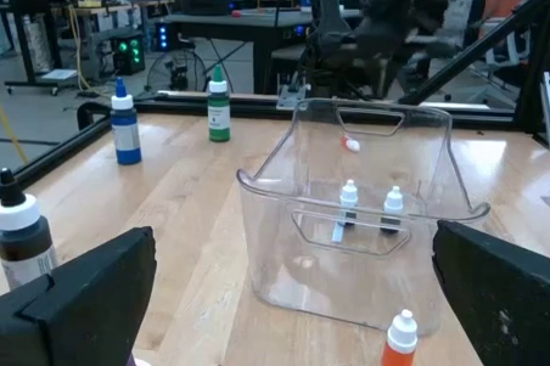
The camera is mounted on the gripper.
Q1. Is the claw left of the orange bottle?
a) Yes b) No
A1. a

Q2. Without moving the gripper, would the container @ (353,281) need to be moved left to get in line with it?
a) Yes b) No
A2. a

Q3. Does moving the gripper forward 30 cm result in the fingertips stopping short of the container @ (353,281)?
a) Yes b) No
A3. b

